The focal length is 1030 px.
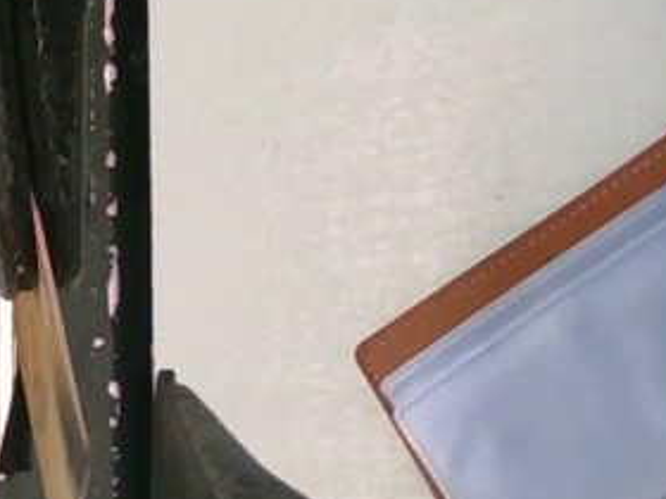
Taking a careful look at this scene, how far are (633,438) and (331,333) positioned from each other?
86mm

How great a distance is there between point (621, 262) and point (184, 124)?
0.145 metres

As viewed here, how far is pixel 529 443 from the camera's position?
0.275 metres

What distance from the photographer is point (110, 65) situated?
0.363 metres

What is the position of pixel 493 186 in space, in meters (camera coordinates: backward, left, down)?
(-0.293, -0.040, -0.017)

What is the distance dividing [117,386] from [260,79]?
0.112 m

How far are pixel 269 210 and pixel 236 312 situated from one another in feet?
0.110

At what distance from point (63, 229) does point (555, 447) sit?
0.166 meters

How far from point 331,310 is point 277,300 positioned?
0.019 meters

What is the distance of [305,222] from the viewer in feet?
1.044

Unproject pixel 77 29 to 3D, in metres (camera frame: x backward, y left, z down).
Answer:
(-0.130, 0.033, -0.029)

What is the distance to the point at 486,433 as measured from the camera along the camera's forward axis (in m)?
0.280

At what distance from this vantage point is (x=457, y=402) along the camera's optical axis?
0.931 feet

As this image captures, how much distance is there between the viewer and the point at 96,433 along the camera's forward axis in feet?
1.126

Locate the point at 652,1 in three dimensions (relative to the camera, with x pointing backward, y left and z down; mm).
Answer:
(-282, -76, -61)

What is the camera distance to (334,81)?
0.320 metres

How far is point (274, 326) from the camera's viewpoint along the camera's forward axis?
31.9cm

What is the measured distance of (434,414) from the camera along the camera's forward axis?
286 millimetres
